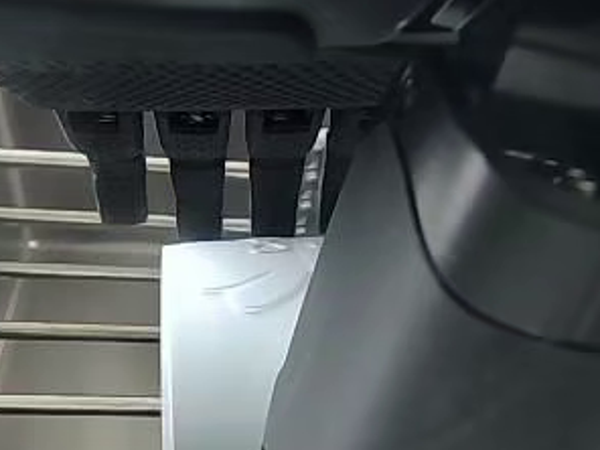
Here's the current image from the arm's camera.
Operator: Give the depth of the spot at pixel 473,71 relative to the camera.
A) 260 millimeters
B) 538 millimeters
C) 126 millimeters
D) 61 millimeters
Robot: D
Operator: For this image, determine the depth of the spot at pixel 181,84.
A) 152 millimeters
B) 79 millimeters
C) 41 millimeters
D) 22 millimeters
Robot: B
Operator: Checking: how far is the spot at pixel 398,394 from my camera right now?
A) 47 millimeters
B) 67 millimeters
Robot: B
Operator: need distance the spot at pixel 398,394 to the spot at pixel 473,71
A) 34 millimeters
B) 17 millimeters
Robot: A
